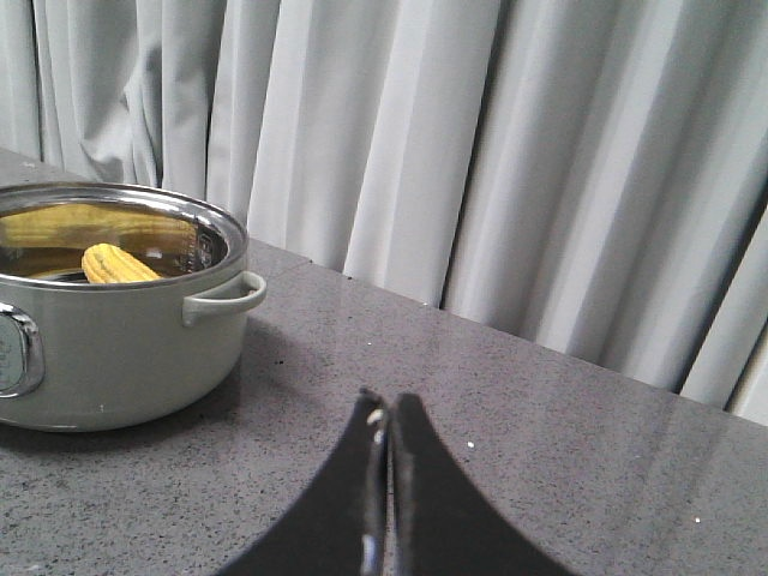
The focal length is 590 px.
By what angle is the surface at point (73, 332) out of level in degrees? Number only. 88
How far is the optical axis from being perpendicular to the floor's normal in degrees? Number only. 23
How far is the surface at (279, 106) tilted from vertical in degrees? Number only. 2
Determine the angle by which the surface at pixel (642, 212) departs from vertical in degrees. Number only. 0
